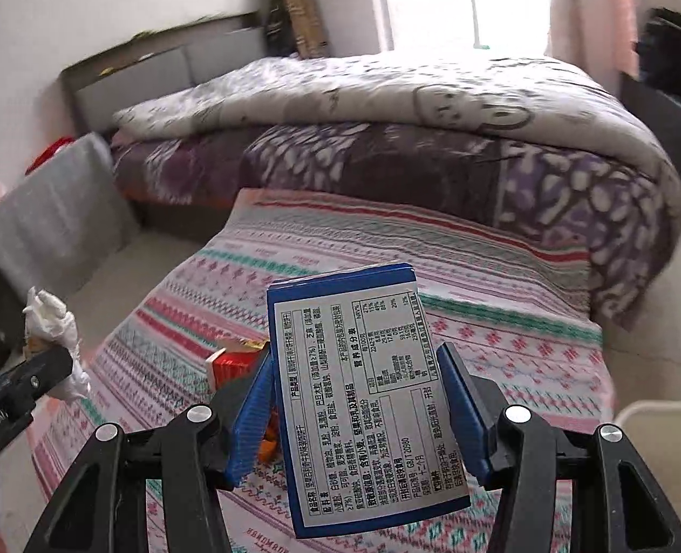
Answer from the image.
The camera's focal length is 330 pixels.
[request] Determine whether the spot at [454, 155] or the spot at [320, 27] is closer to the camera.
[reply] the spot at [454, 155]
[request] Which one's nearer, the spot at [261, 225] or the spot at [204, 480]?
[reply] the spot at [204, 480]
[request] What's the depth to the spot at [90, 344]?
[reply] 82.2 centimetres
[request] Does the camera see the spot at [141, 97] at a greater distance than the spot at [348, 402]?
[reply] yes
